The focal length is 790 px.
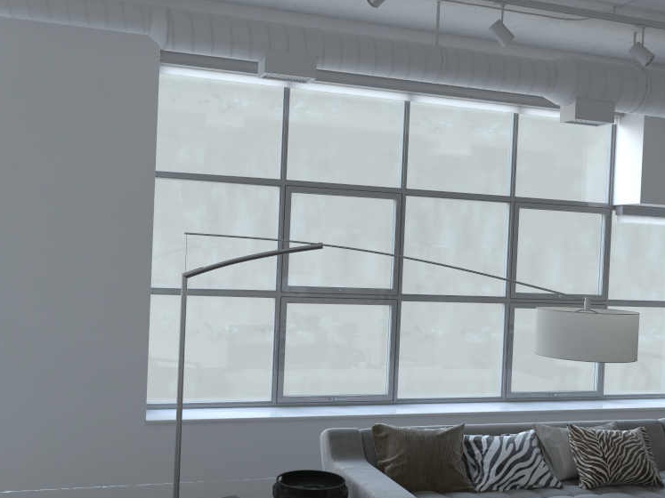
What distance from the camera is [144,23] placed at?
4.20 m

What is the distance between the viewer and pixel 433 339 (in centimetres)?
2286

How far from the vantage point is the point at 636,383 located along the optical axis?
26.8 m

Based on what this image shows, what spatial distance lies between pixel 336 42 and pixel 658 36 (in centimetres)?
234

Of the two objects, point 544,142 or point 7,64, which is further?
point 544,142

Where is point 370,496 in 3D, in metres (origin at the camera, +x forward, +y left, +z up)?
(3.74, -0.18, -1.18)

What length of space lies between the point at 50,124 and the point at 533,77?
2938 millimetres

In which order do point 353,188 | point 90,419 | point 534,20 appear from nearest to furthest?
1. point 90,419
2. point 534,20
3. point 353,188

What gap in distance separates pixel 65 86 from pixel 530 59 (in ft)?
9.28

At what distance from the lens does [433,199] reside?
2379 centimetres

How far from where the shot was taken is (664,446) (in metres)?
5.03

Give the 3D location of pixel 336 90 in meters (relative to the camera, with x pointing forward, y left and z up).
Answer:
(5.56, -0.03, 1.11)

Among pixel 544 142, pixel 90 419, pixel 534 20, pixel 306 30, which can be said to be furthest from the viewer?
pixel 544 142

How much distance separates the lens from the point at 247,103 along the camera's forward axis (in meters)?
20.1

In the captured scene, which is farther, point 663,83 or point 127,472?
point 663,83

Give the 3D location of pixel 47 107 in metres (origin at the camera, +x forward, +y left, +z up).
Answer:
(4.67, 1.68, 0.84)

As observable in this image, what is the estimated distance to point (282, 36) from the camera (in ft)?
14.4

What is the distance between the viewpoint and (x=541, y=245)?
25.7m

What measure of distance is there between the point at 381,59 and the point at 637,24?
161 cm

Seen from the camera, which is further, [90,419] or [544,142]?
[544,142]

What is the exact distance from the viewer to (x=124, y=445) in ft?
15.8

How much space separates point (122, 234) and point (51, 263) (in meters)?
0.45

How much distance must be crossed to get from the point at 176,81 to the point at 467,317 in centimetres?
1119
